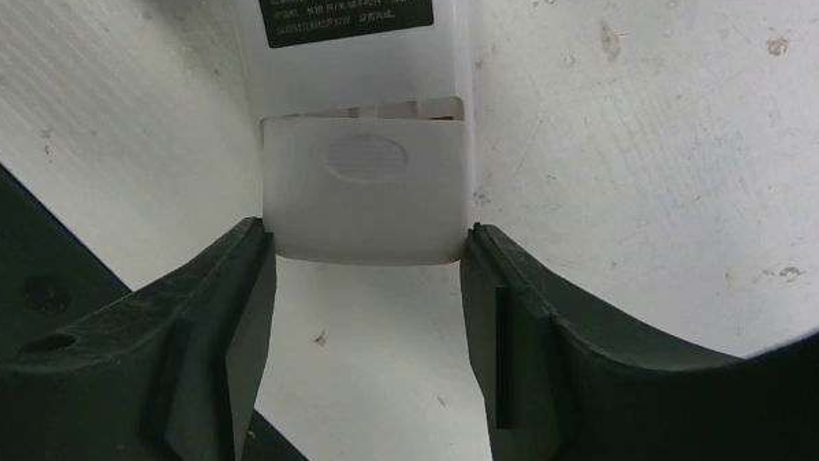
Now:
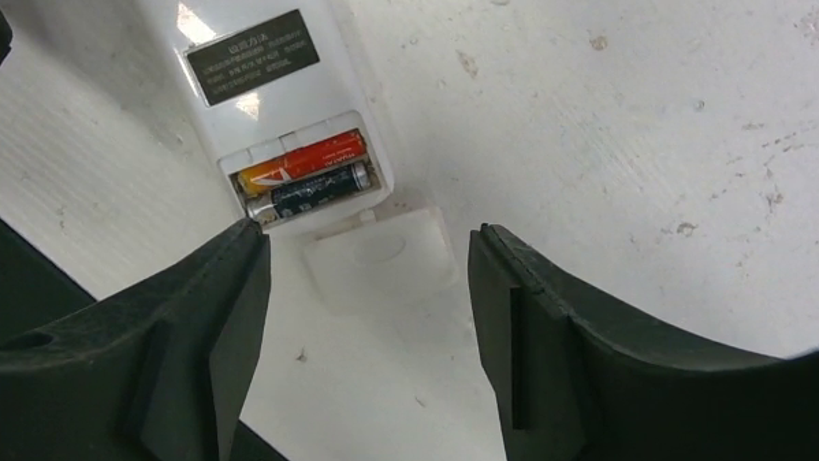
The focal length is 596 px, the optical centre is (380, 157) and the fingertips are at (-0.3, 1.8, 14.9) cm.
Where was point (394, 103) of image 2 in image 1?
[504, 73]
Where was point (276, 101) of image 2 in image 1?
[361, 63]
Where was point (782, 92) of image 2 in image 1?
out of view
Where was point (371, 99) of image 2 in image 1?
[477, 64]
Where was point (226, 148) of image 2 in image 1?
[277, 107]
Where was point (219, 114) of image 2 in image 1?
[279, 60]
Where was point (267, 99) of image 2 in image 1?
[349, 57]
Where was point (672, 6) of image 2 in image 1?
out of view
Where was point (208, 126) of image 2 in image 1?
[261, 72]
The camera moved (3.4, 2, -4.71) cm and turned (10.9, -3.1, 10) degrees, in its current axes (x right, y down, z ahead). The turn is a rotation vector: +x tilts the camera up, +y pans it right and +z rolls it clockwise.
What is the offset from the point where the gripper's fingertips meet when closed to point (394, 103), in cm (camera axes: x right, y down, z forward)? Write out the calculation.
In image 1: (504, 73)
Lens distortion: small
With the camera's turn undone = (504, 73) rotated by (-10.9, 3.1, -10) degrees = (530, 163)
Disparity in x = 530 - 394 = 136 px
Pixels from centre = 530 - 380 = 150 px
Depth = (focal length * move right - pixels from centre * move ahead) / disparity = (596 * 3.4 - 150 * (-4.71)) / 136 = (2026.4 - (-706.5)) / 136 = 2732.9 / 136 = 20.1 cm
Right of the camera = (x - centre x) * depth / focal length = (394 - 380) * 20.1 / 596 = 0.5 cm
Down from the camera = (y - centre y) * depth / focal length = (103 - 157) * 20.1 / 596 = -1.8 cm
From the fingertips = (right, down, depth) - fingertips = (0.5, -1.8, 20.1) - (-0.3, 1.8, 14.9) = (0.8, -3.6, 5.2) cm
Between the fingers? no
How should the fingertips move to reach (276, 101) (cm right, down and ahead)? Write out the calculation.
In image 1: (361, 63)
Lens distortion: small
With the camera's turn undone = (361, 63) rotated by (-10.9, 3.1, -10) degrees = (387, 179)
Disparity in x = 387 - 276 = 111 px
Pixels from centre = 387 - 380 = 7 px
Depth = (focal length * move right - pixels from centre * move ahead) / disparity = (596 * 3.4 - 7 * (-4.71)) / 111 = (2026.4 - (-32.97)) / 111 = 2059.37 / 111 = 18.6 cm
Right of the camera = (x - centre x) * depth / focal length = (276 - 380) * 18.6 / 596 = -3.2 cm
Down from the camera = (y - centre y) * depth / focal length = (101 - 157) * 18.6 / 596 = -1.7 cm
From the fingertips = (right, down, depth) - fingertips = (-3.2, -1.7, 18.6) - (-0.3, 1.8, 14.9) = (-2.9, -3.5, 3.7) cm
Between the fingers? no
